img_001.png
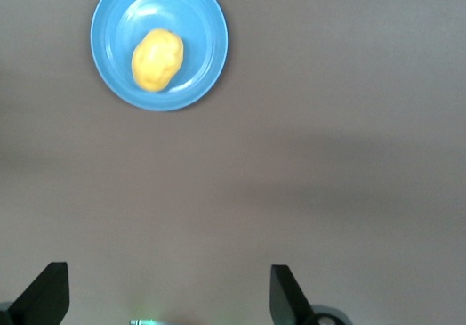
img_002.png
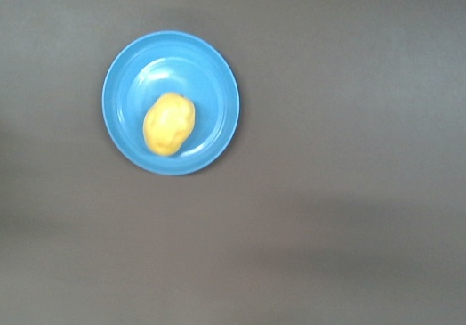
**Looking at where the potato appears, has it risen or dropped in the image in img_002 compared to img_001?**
dropped

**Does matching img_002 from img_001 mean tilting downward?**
no

